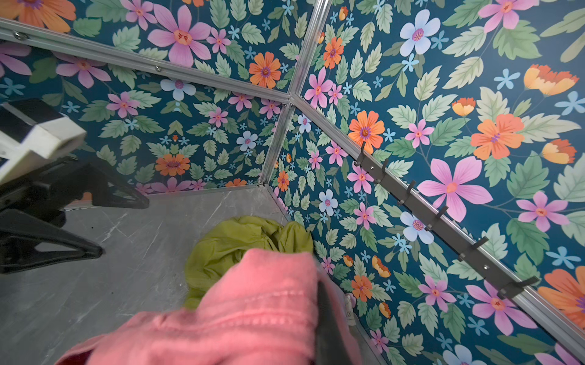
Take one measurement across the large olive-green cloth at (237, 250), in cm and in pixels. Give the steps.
Real span: about 36.0 cm
Endpoints: (185, 276), (297, 222)
Apparent span = sqrt((297 - 185)^2 + (276 - 222)^2) = 124 px
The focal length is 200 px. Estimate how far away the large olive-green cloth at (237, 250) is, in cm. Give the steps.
Distance from the camera = focal length * real span / apparent span = 200 * 36.0 / 124 = 58.1 cm
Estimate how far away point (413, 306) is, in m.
0.53
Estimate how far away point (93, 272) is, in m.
0.47
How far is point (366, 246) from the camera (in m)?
0.62
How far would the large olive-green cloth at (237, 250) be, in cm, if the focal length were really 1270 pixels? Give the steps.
Distance from the camera = focal length * real span / apparent span = 1270 * 36.0 / 124 = 368.7 cm
